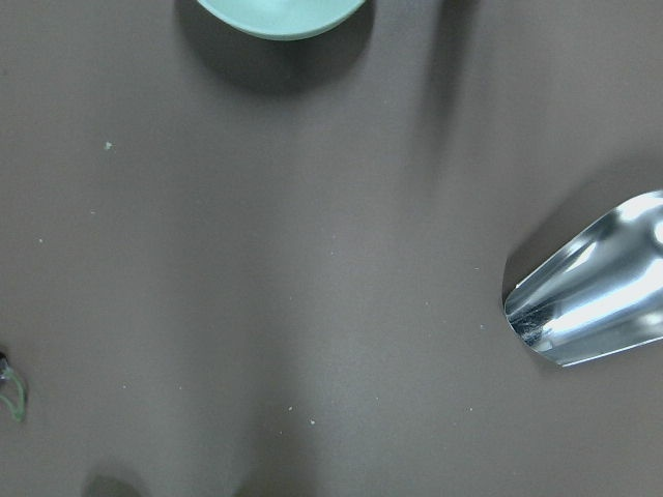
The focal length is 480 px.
Straight-line distance, the spot at pixel (150, 330) to the spot at pixel (372, 272), in inches?

6.6

What's the camera's distance to the spot at pixel (243, 333), in inches?

13.8

the depth at the spot at pixel (278, 313), in inches?

13.8

How far off is the spot at pixel (289, 393) from whoever took this picture, in inches?

14.0

How far does the spot at pixel (247, 116) lie from the point of view of this shot, in inches?

13.2

So is the spot at pixel (366, 129) further from the camera than 7 in, would you say? True or false?

True

What distance separates the spot at pixel (372, 272) from the camera, in inches?

13.7

Please tell me the depth of the spot at pixel (150, 330) as seen from the camera. Give it in inches.

13.8

